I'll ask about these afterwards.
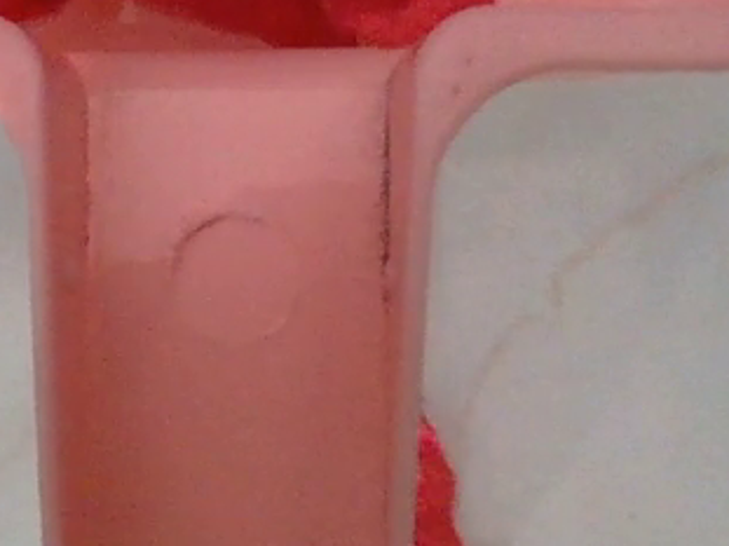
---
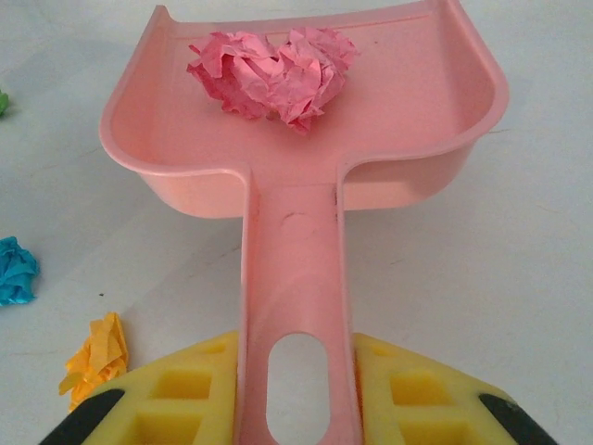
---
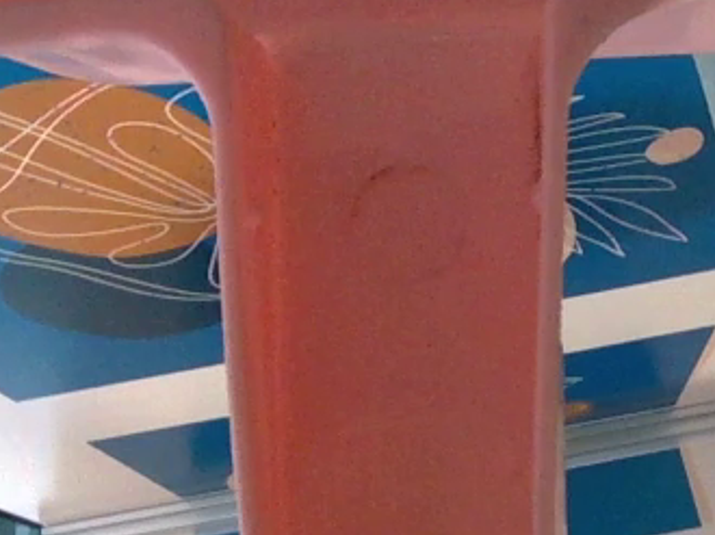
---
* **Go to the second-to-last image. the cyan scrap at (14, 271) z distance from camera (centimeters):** 21.5
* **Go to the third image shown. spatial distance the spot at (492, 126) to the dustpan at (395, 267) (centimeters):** 1.3
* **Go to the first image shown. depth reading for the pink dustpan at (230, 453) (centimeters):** 6.3
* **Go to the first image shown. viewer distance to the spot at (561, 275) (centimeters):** 25.2
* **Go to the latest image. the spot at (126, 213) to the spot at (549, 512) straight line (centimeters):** 46.6
